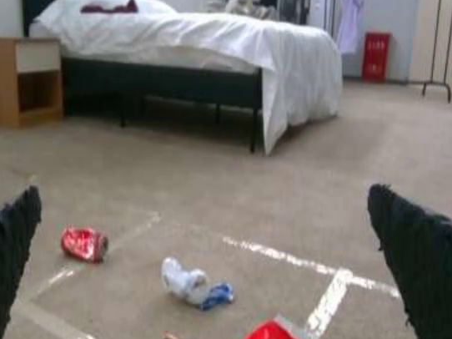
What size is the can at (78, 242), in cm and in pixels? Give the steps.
Physical size ≈ 14.1 cm
Edge pixels: (61, 238), (106, 250)
Size in pixels = √((106 − 61)² + (250 − 238)²) = 47 px
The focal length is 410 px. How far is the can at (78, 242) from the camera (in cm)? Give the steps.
Distance from the camera = focal length × physical size ÷ size in pixels = 410 × 14.1 ÷ 47 = 123.0 cm
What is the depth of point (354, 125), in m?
3.130
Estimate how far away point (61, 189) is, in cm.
169.6
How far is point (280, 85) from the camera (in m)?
2.205
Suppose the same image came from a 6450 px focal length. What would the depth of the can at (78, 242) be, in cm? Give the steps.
Distance from the camera = focal length × physical size ÷ size in pixels = 6450 × 14.1 ÷ 47 = 1935.0 cm
